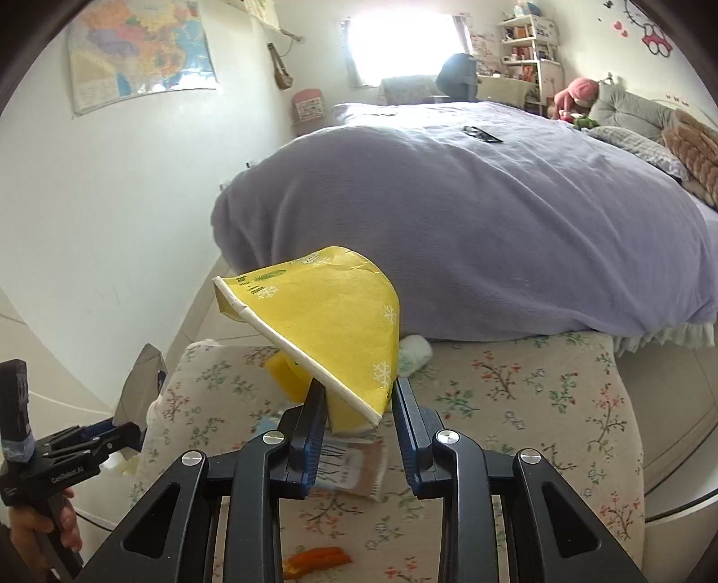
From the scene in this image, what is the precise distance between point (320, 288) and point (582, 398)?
10.91 inches

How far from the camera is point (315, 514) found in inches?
7.58

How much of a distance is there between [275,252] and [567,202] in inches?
13.73

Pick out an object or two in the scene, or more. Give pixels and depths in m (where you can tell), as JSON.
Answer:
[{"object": "lilac blanket", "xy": [494, 215], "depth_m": 0.240}, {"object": "orange wrapper", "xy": [319, 559]}, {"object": "flattened yellow paper cup", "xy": [328, 314], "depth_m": 0.105}]

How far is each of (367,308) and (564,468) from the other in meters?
0.23

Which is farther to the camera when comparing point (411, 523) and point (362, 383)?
point (411, 523)

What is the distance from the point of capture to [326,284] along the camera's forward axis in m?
0.12

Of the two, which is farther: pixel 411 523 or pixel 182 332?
pixel 182 332

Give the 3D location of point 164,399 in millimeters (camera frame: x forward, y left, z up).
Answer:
(301, 273, -119)

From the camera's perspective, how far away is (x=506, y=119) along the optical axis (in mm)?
622

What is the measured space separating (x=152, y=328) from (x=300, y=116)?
2.57m

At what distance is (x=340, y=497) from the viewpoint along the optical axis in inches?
7.93

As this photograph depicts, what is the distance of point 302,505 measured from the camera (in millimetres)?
200

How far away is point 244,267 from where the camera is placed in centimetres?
33.8

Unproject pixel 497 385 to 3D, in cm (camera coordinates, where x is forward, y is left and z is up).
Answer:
(24.5, -13.6, -7.1)

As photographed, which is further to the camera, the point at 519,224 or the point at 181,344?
the point at 181,344

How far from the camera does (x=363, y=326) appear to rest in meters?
0.11

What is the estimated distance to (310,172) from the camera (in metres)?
0.25
